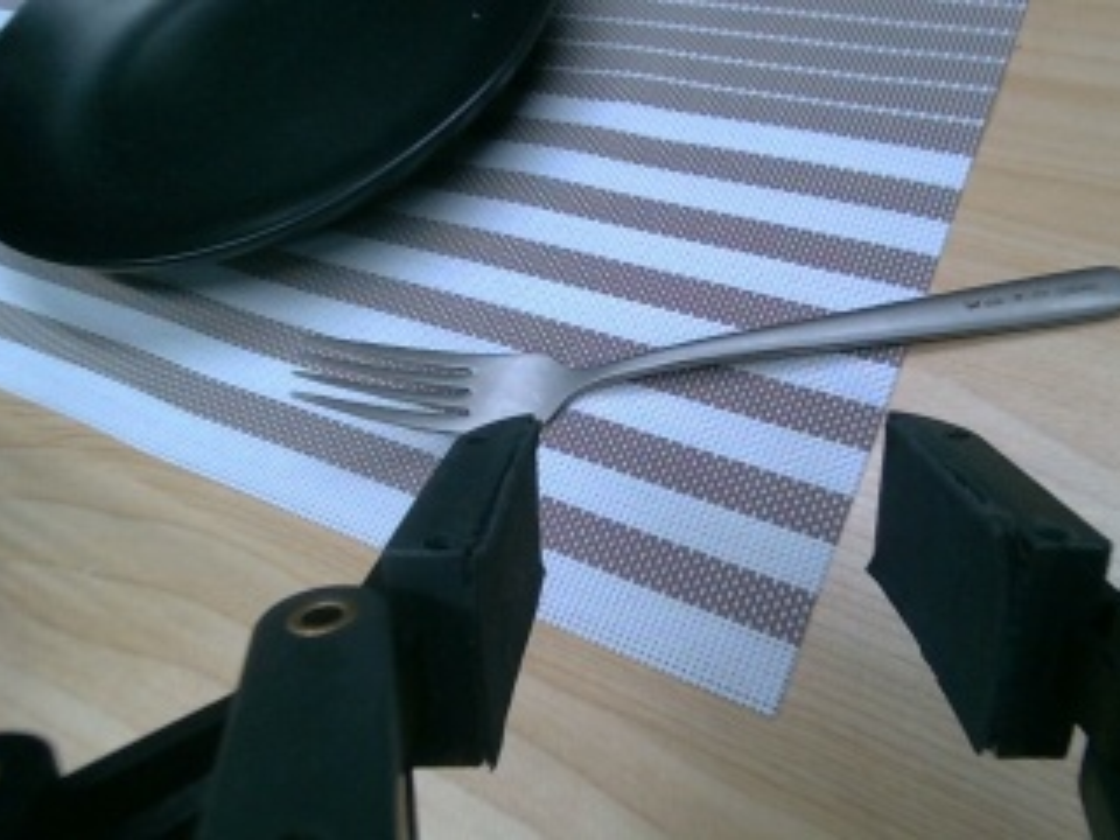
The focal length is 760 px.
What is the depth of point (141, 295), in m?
0.234
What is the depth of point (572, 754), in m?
0.150
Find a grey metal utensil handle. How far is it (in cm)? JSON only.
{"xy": [1090, 292], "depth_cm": 17.1}
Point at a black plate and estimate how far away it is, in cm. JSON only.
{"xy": [180, 131], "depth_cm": 25.6}
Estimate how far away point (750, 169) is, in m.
0.211
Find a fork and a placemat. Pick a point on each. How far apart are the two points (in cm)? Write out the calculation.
Fork: at (456, 390), depth ≈ 19.5 cm
Placemat: at (705, 190), depth ≈ 21.1 cm
Gap in the image plane ≈ 8.5 cm
Depth gap = 21.1 - 19.5 = 1.6 cm
Total distance = sqrt(gap in the image plane^2 + depth gap^2) = sqrt(8.5^2 + 1.6^2) = 8.6 cm
